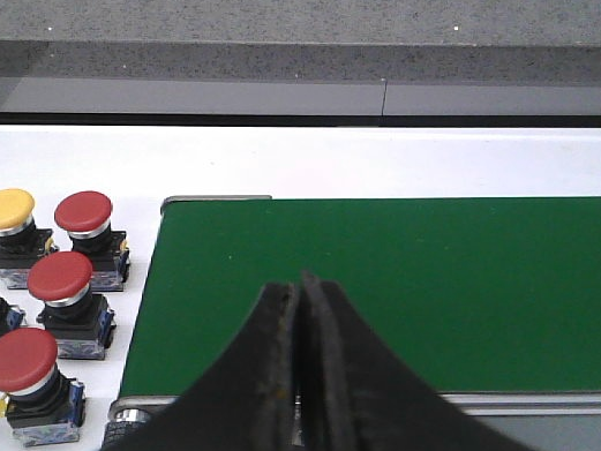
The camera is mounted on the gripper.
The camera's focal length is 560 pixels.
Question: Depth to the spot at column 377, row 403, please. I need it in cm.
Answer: 7.3 cm.

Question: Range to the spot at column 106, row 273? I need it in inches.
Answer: 16.5 in.

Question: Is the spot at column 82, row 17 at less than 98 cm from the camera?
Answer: Yes.

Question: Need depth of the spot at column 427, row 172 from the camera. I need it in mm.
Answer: 535 mm.

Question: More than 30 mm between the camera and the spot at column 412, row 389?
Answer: Yes.

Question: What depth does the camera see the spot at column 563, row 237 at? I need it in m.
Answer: 0.381 m.

